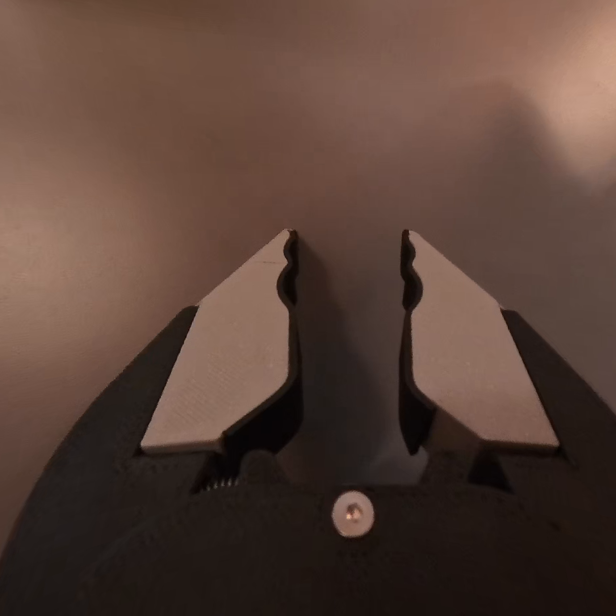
In camera coordinates, the bare grey table at column 201, row 117 has a depth of 15.5 centimeters.
From where the picture was taken, the surface at column 131, row 299 is about 14.4 centimeters away.
From the surface at column 576, row 215 to the bare grey table at column 201, row 117 it is 19.5 centimeters.
